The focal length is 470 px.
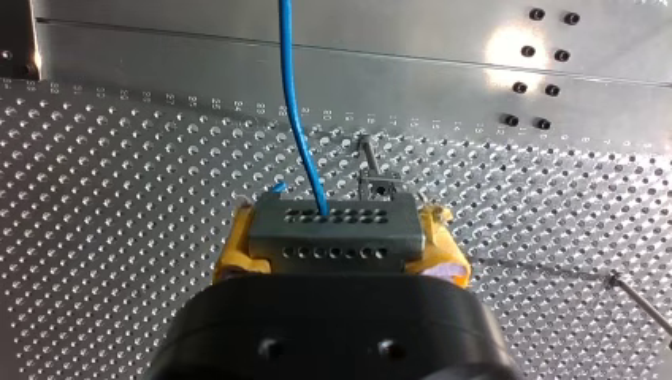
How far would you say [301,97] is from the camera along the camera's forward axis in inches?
16.64

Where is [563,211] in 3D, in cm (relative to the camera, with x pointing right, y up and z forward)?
(22.4, -1.6, 46.6)

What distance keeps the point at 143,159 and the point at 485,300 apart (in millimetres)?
373

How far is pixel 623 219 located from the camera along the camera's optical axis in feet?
1.542

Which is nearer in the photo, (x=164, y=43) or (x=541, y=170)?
(x=164, y=43)

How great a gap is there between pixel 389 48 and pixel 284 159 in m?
0.136

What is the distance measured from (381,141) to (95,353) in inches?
15.39

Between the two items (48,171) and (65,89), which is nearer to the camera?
(65,89)

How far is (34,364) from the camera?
533mm

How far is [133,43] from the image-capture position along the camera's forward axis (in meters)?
0.405

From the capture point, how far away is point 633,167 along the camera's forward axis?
449 millimetres

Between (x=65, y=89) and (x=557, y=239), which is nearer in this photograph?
(x=65, y=89)

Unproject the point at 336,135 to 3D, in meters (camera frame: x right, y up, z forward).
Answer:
(0.002, 0.055, 0.436)

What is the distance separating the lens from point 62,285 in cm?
49.4

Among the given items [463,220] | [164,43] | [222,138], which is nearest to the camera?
[164,43]

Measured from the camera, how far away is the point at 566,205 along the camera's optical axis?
465 millimetres

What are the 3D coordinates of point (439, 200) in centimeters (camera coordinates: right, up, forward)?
(10.2, -0.5, 46.1)

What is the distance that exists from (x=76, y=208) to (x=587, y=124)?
486mm

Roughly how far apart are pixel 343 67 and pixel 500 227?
220 mm

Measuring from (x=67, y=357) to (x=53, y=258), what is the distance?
12.5cm

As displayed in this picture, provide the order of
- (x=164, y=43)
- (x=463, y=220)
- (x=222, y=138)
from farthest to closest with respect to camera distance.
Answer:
(x=463, y=220), (x=222, y=138), (x=164, y=43)

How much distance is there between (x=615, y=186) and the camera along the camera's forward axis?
457 mm

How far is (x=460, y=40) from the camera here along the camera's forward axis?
0.405 meters
